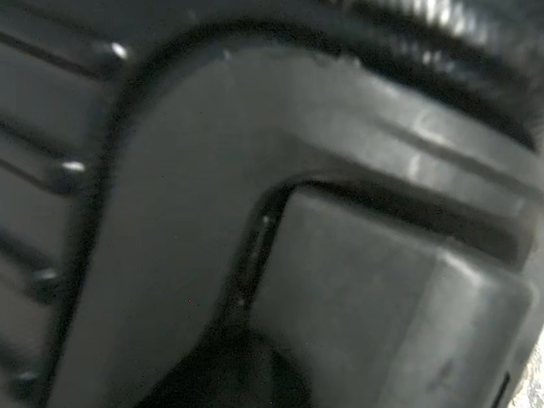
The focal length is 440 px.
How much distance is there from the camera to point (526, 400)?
224 millimetres

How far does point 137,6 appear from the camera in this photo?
0.076 m

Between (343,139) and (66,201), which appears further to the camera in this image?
(66,201)

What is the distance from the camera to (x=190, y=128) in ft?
0.239

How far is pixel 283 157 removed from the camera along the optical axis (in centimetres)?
6.6

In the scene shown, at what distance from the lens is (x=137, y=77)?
0.077m

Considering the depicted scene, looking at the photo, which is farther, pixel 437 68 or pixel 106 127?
pixel 106 127

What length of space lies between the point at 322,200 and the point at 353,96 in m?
0.015

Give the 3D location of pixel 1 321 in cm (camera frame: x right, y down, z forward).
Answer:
(-5.3, 2.2, 9.3)

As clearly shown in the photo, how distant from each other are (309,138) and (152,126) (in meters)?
0.027

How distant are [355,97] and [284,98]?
0.035ft

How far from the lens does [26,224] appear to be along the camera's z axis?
9.0 centimetres

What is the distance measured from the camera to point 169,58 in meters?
0.074

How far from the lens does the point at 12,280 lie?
9.1 cm

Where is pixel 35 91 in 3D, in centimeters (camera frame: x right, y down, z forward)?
(-4.2, -1.8, 8.8)

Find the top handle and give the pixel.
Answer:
[392,355]

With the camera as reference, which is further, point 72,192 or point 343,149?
point 72,192

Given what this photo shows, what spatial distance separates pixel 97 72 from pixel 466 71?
0.193ft
